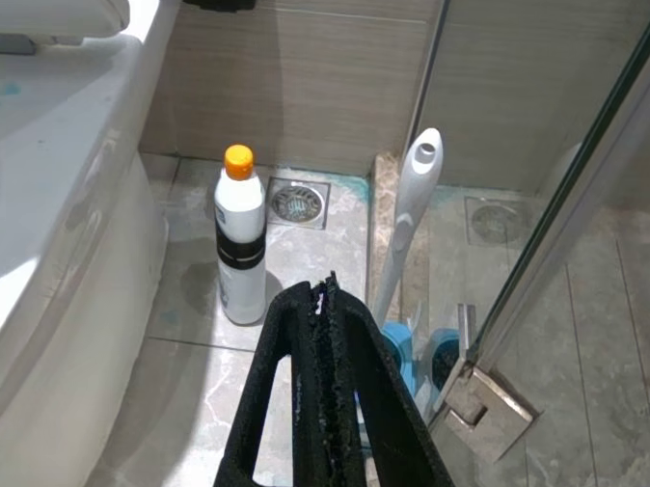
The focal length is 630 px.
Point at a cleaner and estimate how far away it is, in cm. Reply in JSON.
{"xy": [240, 238], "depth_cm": 74.7}
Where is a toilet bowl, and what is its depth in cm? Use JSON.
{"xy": [21, 208], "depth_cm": 46.5}
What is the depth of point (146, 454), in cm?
79.5
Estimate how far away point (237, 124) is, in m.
1.004
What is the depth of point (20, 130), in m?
0.509
